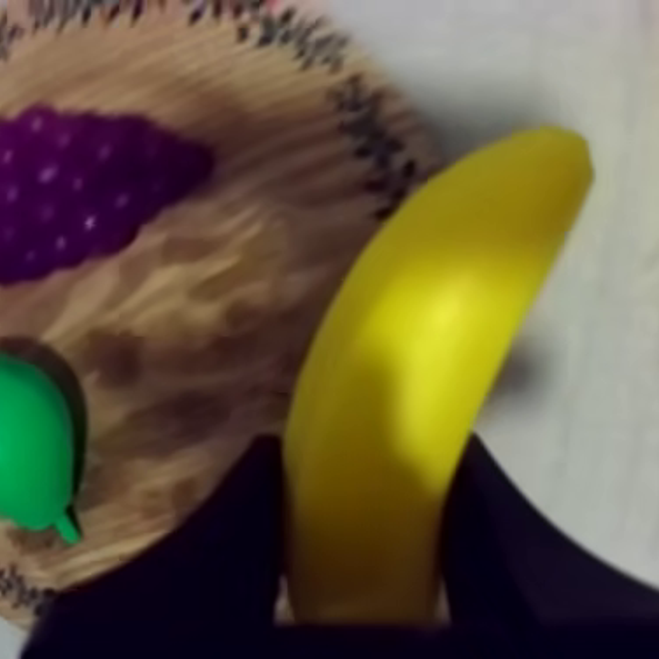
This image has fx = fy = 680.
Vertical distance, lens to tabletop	27.2cm.
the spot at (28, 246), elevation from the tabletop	4.3cm.
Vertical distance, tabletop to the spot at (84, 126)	4.3cm.
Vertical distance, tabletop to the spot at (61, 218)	4.6cm.
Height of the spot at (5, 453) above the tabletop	5.4cm.
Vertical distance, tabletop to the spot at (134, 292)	0.0cm.
